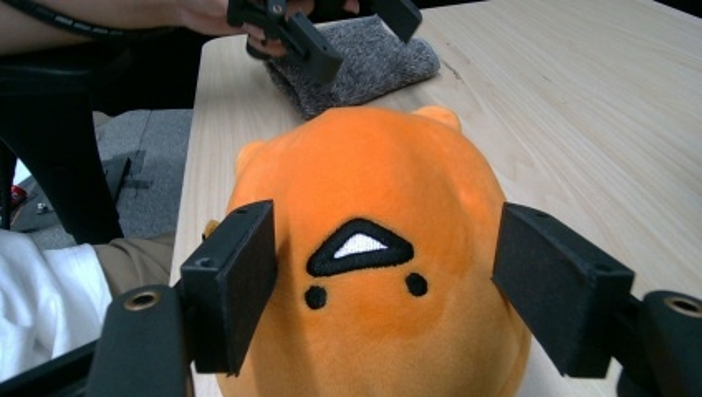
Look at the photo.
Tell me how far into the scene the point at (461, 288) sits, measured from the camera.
90mm
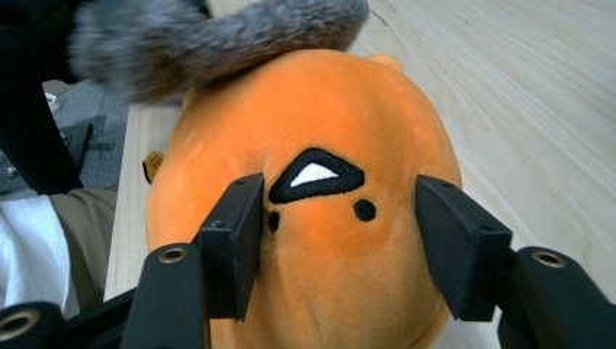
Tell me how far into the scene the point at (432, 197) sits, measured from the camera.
85mm
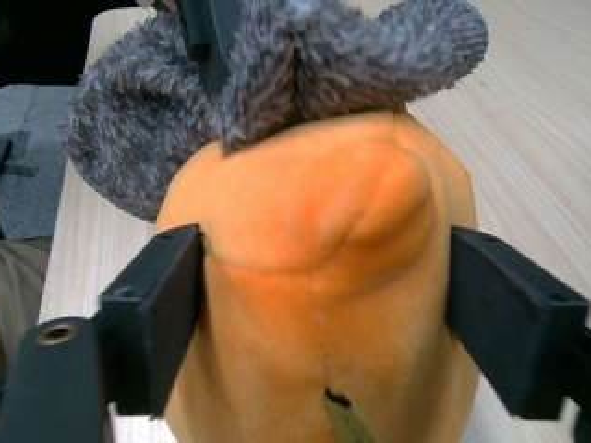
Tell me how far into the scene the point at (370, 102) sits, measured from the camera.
100mm
